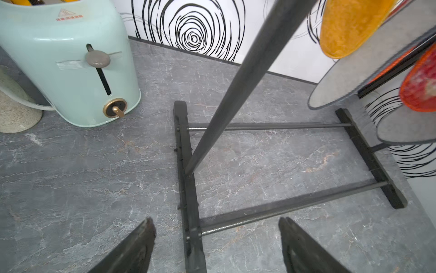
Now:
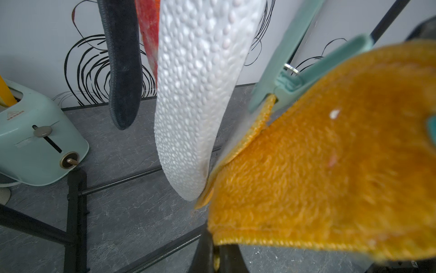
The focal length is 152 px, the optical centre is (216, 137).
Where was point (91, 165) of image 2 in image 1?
[134, 116]
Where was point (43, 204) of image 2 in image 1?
[72, 142]
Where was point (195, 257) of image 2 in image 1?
moved
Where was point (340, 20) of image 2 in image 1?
out of view
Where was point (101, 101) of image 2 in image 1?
[159, 41]
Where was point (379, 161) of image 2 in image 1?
out of view
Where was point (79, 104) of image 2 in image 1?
[135, 35]
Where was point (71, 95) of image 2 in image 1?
[131, 19]
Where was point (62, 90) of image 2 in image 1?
[124, 10]
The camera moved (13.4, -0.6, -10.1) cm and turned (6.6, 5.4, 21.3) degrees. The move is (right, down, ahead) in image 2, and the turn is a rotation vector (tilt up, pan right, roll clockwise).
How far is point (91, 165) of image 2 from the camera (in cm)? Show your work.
Match in image 1: (134, 116)
Lens distortion: small
With the camera's turn undone = (134, 116) rotated by (-6.6, -5.4, -21.3) degrees = (116, 168)
Disparity in x = 116 − 91 = 25 px
Pixels from centre = 116 − 216 = -100 px
Depth = (focal length × move right − pixels from centre × move ahead) ÷ disparity = (152 × 13.4 − (-100) × (-10.1)) ÷ 25 = (2036.8 − 1010) ÷ 25 = 1026.8 ÷ 25 = 41.1 cm
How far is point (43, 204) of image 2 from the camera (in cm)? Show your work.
Match in image 1: (72, 142)
Lens distortion: small, but non-square pixels can throw off triangulation
Depth ≈ 33.5 cm
